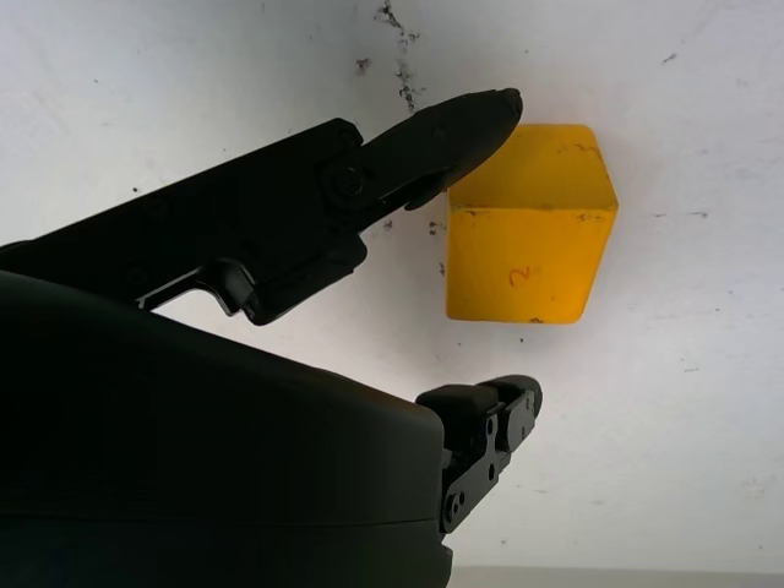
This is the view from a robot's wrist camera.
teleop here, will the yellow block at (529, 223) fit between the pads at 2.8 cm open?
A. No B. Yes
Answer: A. No
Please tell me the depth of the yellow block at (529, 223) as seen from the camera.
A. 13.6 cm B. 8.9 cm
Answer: A. 13.6 cm
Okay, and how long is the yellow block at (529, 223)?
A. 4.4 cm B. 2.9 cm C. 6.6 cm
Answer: C. 6.6 cm
